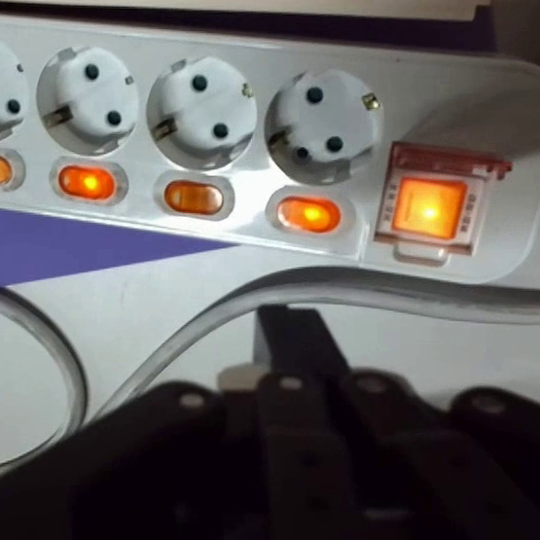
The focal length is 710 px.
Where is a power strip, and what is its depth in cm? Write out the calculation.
Location: (356, 154)
Endpoints: (131, 227), (148, 29)
Size in the image = √((148 − 131)² + (227 − 29)²) = 199 px
True size ≈ 7.2 cm
Depth = focal length × true size / size in the image = 710 × 7.2 / 199 = 25.7 cm
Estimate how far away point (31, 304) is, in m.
0.342
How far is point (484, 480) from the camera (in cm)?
9.4
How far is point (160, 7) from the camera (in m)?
0.251
